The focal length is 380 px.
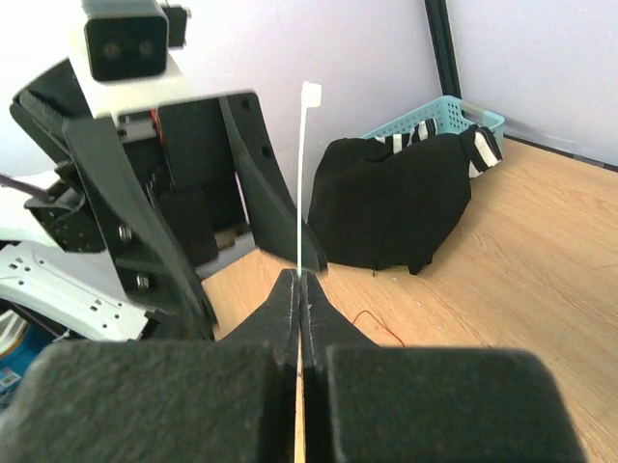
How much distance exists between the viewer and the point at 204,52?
67.9cm

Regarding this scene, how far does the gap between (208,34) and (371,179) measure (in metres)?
0.388

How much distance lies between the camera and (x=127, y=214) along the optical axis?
180mm

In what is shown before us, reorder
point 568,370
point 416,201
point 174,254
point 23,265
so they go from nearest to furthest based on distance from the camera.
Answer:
point 174,254 → point 568,370 → point 23,265 → point 416,201

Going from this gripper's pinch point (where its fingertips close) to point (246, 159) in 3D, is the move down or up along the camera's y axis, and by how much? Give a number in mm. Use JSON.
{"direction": "up", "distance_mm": 62}

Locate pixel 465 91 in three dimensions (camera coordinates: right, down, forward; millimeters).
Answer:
(353, -326, 859)

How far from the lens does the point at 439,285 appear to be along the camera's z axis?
57.2 centimetres

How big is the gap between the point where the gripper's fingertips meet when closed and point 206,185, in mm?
117

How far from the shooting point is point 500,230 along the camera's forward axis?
0.604 m

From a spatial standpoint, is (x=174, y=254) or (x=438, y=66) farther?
(x=438, y=66)

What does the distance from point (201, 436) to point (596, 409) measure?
486 mm

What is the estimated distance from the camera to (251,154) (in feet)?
0.735

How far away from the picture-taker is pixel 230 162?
243 millimetres

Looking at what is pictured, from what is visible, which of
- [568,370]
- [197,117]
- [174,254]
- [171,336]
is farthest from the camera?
[171,336]

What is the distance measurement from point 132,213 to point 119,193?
0.013 meters

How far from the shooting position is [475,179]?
720 millimetres

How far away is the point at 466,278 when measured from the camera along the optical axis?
562 mm

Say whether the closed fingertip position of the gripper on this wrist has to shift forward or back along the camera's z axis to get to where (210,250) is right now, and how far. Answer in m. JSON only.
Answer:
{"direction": "forward", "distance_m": 0.095}

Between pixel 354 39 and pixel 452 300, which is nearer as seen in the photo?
pixel 452 300

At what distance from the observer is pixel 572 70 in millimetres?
611

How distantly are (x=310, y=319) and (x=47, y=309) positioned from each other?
50.7 cm

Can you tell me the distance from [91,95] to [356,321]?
468mm

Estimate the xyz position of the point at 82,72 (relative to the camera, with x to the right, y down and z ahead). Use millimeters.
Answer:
(-124, -87, 203)

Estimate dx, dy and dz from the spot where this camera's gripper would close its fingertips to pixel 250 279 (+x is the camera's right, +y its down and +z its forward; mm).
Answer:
(-116, 73, 612)

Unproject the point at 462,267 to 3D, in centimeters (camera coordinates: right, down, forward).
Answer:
(23.1, 5.2, 57.9)

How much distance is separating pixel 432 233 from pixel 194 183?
0.460m

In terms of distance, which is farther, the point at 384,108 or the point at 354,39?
the point at 384,108
